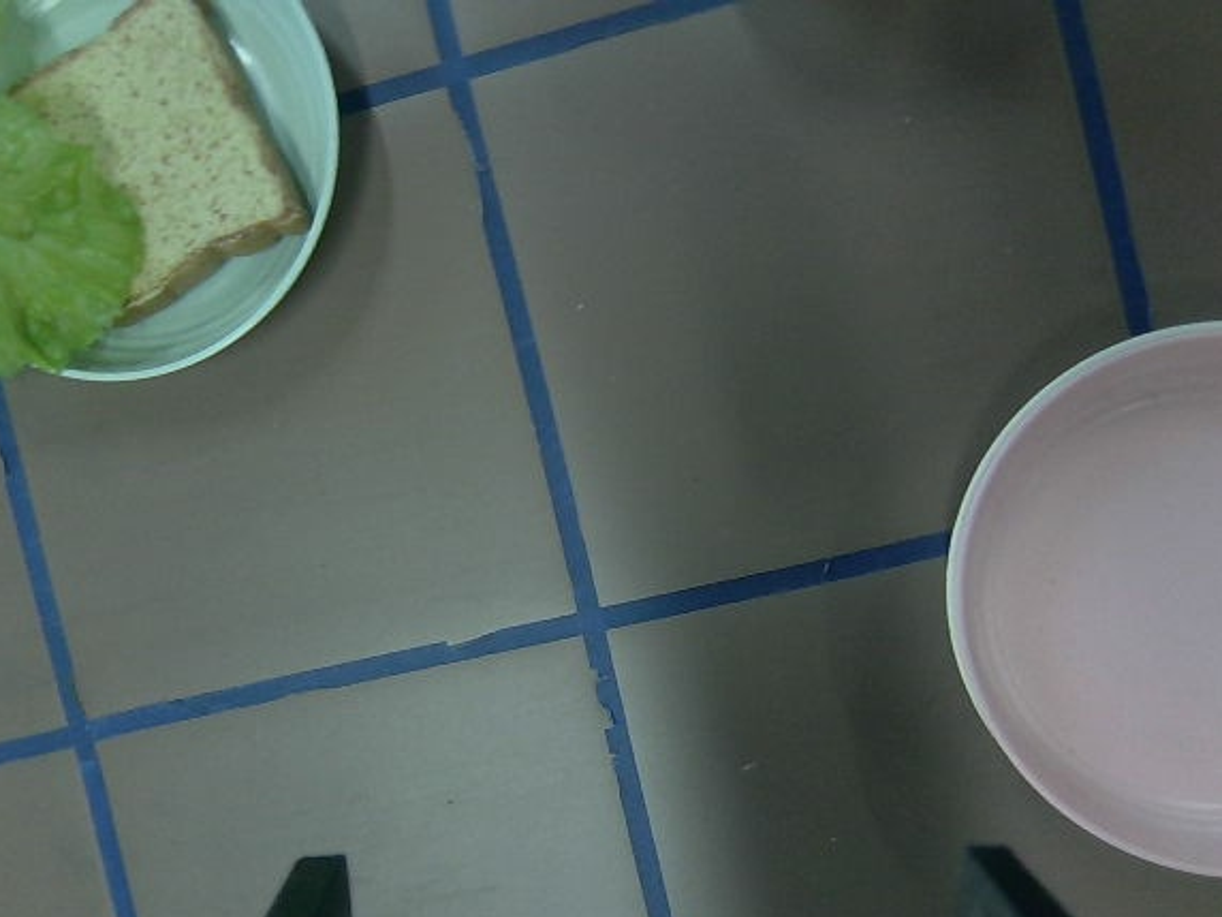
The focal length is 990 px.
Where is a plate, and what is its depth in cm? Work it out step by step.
Pixel: (1099, 554)
Opposite edges: (1097, 355), (1097, 834)
Size in the image = 834 - 355 = 479 px
Physical size ~ 18.0 cm
Depth = focal length * physical size / size in the image = 990 * 18.0 / 479 = 37.2 cm
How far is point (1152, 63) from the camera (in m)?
0.39
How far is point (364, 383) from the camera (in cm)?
43.1
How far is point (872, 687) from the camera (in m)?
0.41
